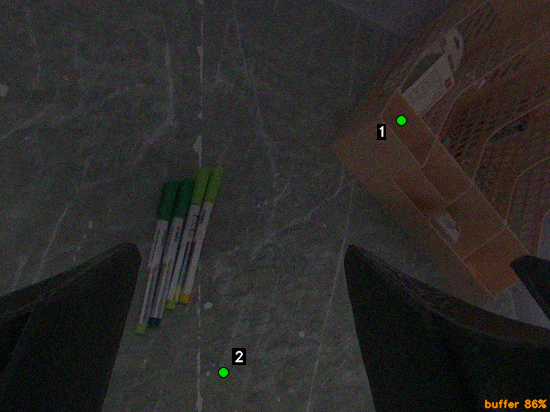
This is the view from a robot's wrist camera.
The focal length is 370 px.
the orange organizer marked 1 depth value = 19.1 inches
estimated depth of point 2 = 13.4 inches
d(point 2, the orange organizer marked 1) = 14.4 inches
